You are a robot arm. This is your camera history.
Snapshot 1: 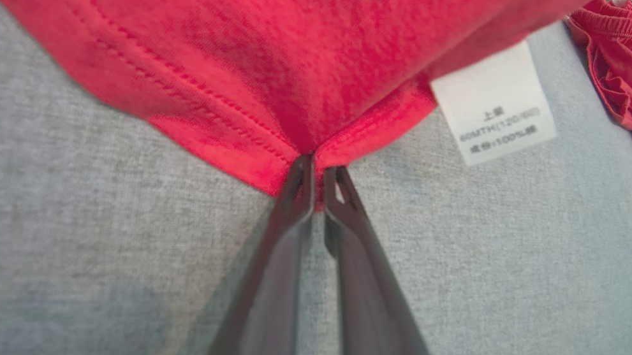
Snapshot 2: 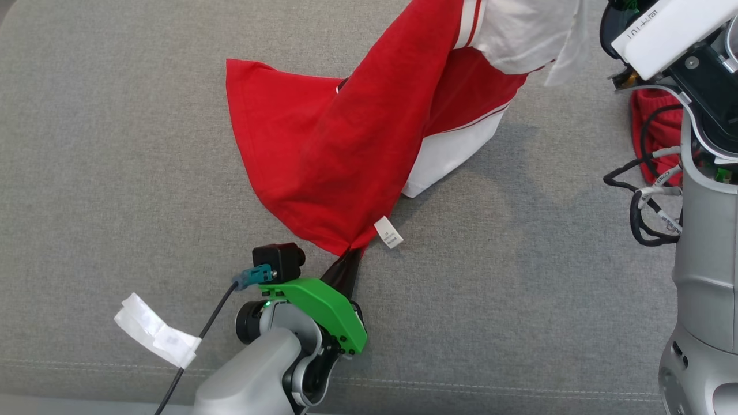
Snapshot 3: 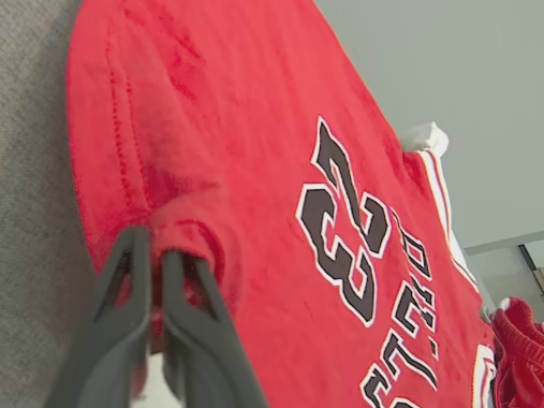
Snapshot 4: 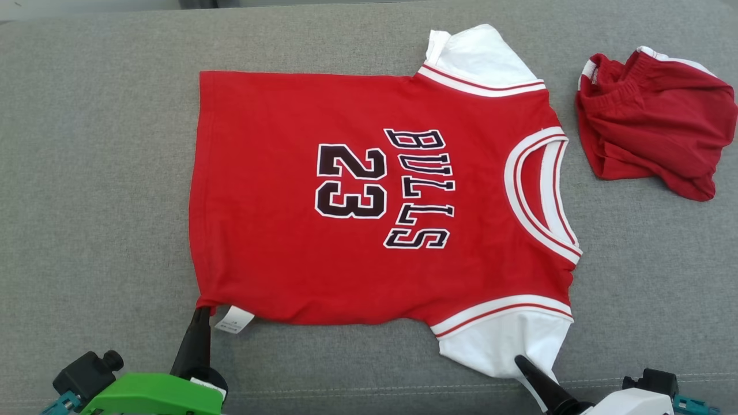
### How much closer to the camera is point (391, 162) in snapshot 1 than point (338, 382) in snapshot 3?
13.6 cm

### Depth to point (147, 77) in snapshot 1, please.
7.2 cm

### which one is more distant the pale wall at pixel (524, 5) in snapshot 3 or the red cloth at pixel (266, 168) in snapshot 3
the pale wall

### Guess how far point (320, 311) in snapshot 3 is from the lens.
25.0 cm

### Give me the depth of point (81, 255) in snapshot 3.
14.8 cm

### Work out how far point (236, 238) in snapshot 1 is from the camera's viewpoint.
8.3 cm

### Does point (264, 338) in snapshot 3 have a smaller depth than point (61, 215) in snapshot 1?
no

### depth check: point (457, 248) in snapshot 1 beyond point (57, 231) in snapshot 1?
yes

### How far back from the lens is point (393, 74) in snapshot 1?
7.9 cm

